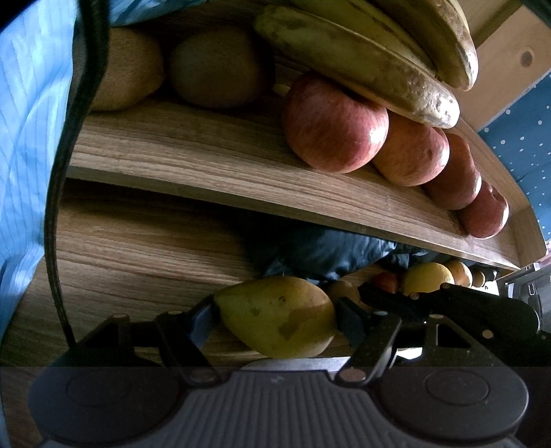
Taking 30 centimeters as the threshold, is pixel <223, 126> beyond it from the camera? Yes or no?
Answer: no
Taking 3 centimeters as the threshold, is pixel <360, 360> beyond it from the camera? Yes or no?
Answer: yes
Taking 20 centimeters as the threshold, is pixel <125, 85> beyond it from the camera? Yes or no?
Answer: no
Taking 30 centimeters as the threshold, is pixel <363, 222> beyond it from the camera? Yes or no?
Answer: no
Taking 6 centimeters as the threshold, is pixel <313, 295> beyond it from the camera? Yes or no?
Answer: yes
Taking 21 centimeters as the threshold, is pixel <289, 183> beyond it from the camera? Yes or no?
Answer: no
